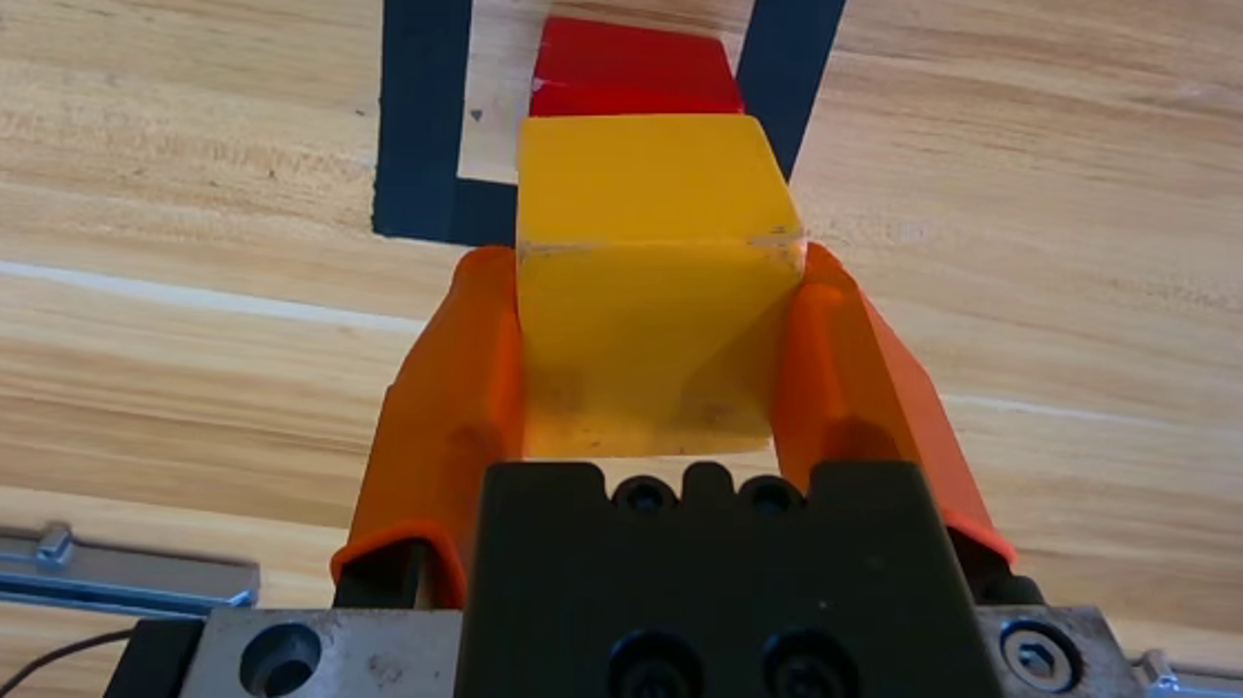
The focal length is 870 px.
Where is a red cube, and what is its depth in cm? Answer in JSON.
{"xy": [637, 72], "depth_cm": 17.4}
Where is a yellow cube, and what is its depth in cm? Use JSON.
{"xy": [652, 270], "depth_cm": 12.3}
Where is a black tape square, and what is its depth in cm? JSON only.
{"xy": [428, 7], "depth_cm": 19.6}
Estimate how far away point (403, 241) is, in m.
0.23
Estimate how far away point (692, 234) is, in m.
0.12
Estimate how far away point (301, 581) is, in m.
0.30
